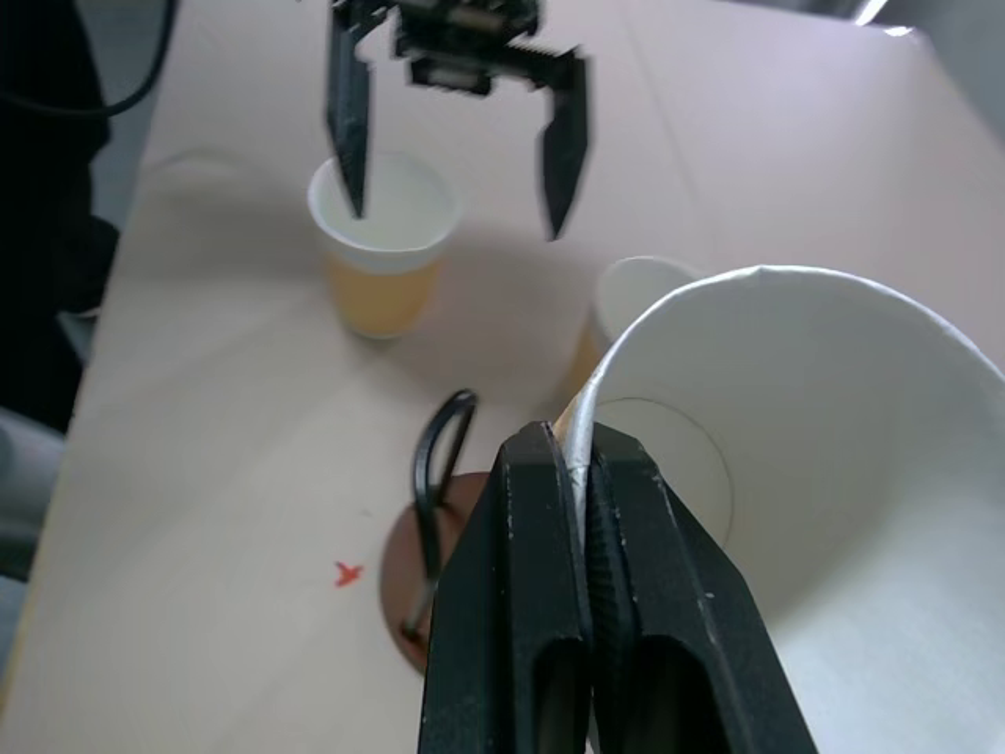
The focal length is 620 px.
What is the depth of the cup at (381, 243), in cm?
29.9
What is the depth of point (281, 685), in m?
0.260
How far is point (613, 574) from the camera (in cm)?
6.2
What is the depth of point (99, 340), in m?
0.320
